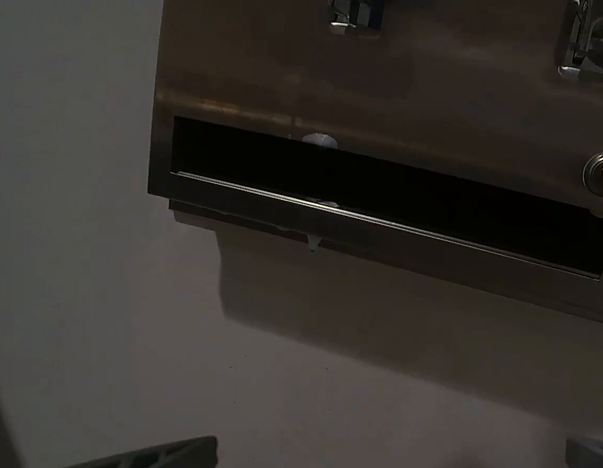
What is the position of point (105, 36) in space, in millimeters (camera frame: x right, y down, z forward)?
(-151, -151, 412)

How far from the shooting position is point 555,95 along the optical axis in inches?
9.77

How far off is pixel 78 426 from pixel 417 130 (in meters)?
0.446

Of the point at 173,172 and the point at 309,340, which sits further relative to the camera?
the point at 309,340

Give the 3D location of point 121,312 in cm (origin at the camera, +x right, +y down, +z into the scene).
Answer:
(-15.7, 6.5, 45.7)

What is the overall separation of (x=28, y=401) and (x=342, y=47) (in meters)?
0.484

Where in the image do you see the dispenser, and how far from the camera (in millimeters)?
(494, 80), 259 millimeters

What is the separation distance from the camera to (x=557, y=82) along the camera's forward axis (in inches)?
9.72

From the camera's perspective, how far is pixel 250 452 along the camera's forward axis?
432mm

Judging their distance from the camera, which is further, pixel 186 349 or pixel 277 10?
pixel 186 349

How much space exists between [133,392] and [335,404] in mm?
197

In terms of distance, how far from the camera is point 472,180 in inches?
10.70

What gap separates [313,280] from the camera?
37.8 centimetres

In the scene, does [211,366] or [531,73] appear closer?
[531,73]

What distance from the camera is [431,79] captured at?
0.272m

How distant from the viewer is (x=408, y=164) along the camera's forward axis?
284mm

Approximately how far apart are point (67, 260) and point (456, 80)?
14.50 inches

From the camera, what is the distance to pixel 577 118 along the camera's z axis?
0.805 ft
